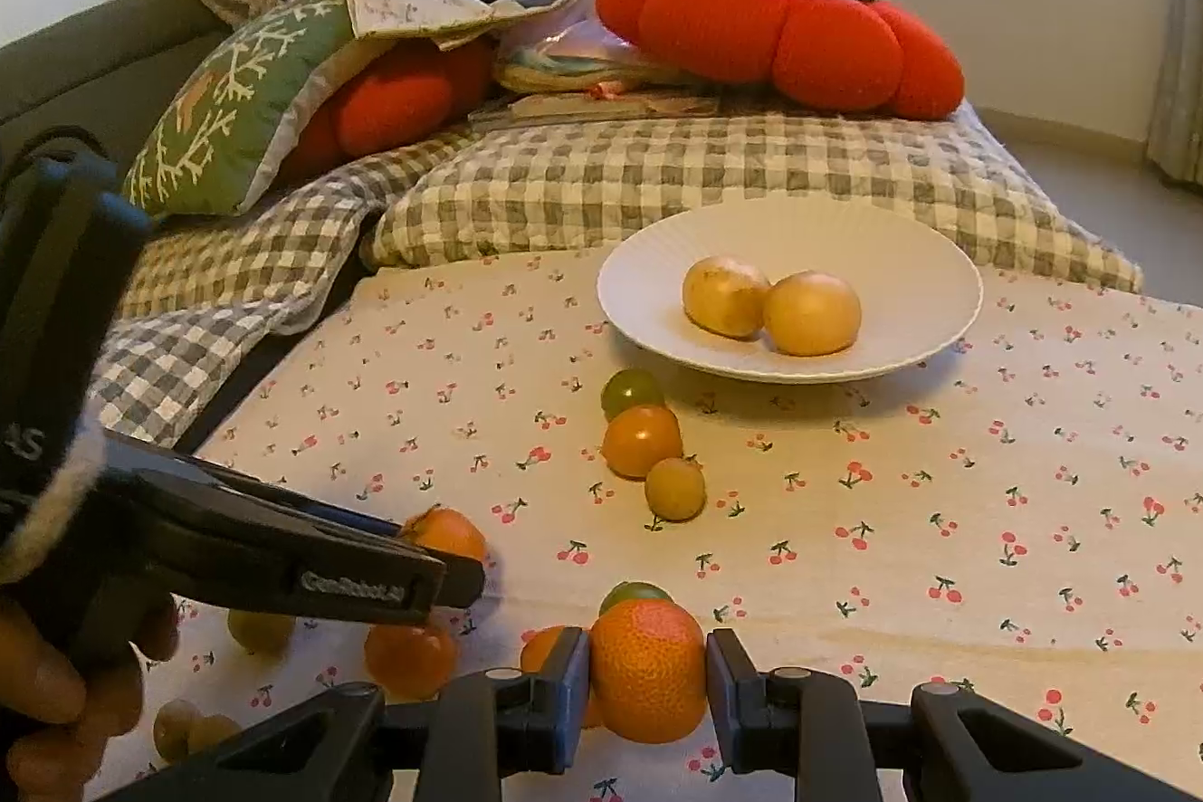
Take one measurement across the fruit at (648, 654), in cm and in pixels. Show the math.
True size ≈ 3.1 cm
Edge pixels: (648, 599), (648, 743)
Size in pixels = 743 − 599 = 144 px
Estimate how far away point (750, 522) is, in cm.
27.8
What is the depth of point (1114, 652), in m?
0.21
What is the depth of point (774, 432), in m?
0.32
